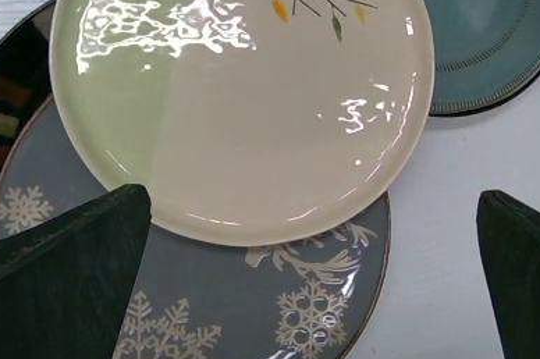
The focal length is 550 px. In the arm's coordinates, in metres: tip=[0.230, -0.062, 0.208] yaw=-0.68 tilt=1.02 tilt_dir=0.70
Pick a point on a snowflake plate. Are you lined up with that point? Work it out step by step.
Snowflake plate: at (238, 330)
Going straight down, the gripper lands at: (234, 196)
Gap right in the picture ~ 0.006 m
Gap up in the picture ~ -0.074 m
Picture right, in the arm's axes = (cos(yaw), sin(yaw)) = (cos(-0.68), sin(-0.68)) = (0.778, -0.629)
Picture up, in the arm's axes = (-sin(yaw), cos(yaw)) = (0.629, 0.778)
Move = gap right * picture right + gap up * picture up = 0.006 * (0.778, -0.629) + (-0.074) * (0.629, 0.778) = (-0.042, -0.061) m
New position = tip + move = (0.230, -0.062) + (-0.042, -0.061) = (0.188, -0.123) m
Length of the move = sqrt((-0.042)**2 + (-0.061)**2) = 0.074 m
Lined up (within 0.02 m)? 0.074 >= 0.02, so no
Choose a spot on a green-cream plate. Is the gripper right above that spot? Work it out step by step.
Green-cream plate: at (238, 59)
Going straight down, the gripper lands at: (234, 196)
Gap right in the picture ~ 0.000 m
Gap up in the picture ~ 0.076 m
Picture right, in the arm's axes = (cos(yaw), sin(yaw)) = (cos(-0.68), sin(-0.68)) = (0.778, -0.629)
Picture up, in the arm's axes = (-sin(yaw), cos(yaw)) = (0.629, 0.778)
Move = gap right * picture right + gap up * picture up = 0.000 * (0.778, -0.629) + 0.076 * (0.629, 0.778) = (0.048, 0.059) m
New position = tip + move = (0.230, -0.062) + (0.048, 0.059) = (0.278, -0.003) m
Length of the move = sqrt(0.048**2 + 0.059**2) = 0.076 m
Lined up (within 0.02 m)? 0.076 >= 0.02, so no
